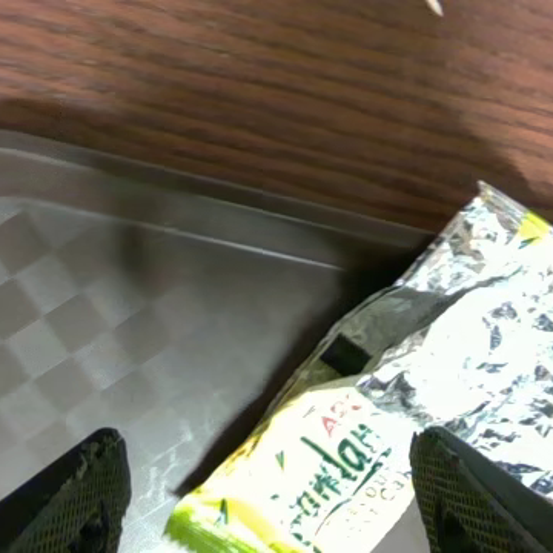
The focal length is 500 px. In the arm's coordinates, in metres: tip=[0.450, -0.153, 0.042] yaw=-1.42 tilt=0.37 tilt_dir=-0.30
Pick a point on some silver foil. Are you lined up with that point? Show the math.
Silver foil: pixel (527, 355)
Going straight down, the gripper lands at: (235, 374)
Error right in the picture ≈ 0.066 m
Error up in the picture ≈ 0.013 m
Picture right, in the arm's axes = (cos(yaw), sin(yaw)) = (cos(-1.42), sin(-1.42)) = (0.150, -0.989)
Picture up, in the arm's axes = (-sin(yaw), cos(yaw)) = (0.989, 0.150)
Move = error right × picture right + error up × picture up = 0.066 × (0.150, -0.989) + 0.013 × (0.989, 0.150) = (0.023, -0.063) m
Goal = tip + move = (0.450, -0.153) + (0.023, -0.063) = (0.473, -0.216) m
Length of the move = √(0.023² + (-0.063)²) = 0.067 m
Lined up (within 0.02 m)? 0.067 ≥ 0.02, so no
